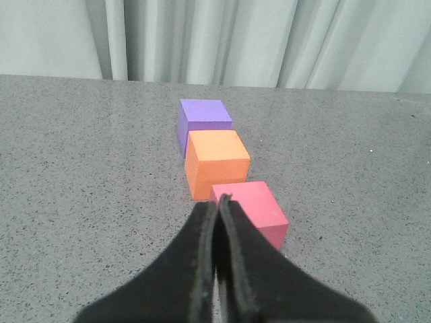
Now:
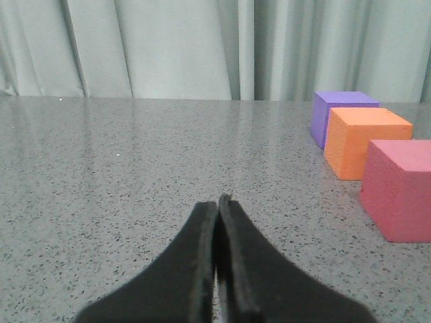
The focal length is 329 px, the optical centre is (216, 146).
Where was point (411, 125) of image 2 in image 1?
[249, 158]
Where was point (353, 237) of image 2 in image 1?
hidden
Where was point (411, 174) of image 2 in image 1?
hidden
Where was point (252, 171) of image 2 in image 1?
[116, 196]
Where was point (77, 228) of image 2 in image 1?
out of view
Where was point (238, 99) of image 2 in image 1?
[109, 77]
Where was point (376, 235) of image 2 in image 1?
hidden
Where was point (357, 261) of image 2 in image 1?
hidden
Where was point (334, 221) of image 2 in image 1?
hidden
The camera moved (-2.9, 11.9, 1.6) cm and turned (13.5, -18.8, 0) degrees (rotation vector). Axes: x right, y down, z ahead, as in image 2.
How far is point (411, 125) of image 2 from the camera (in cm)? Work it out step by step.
Same point in image 1: (249, 158)
Lens distortion: small
Without the rotation = (249, 158) rotated by (-13.5, 18.8, 0) degrees = (371, 244)
Disparity in y = 244 - 125 = 119 px
Pixels from centre = 244 - 146 = 98 px
Depth = (focal length * move down - pixels from centre * move ahead) / disparity = (329 * 11.9 - 98 * 1.6) / 119 = (3915.1 - 156.8) / 119 = 3758.3 / 119 = 31.6 cm
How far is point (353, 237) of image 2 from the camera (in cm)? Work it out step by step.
Same point in image 1: hidden, so can't triangulate
Estimated depth: about 25.0 cm
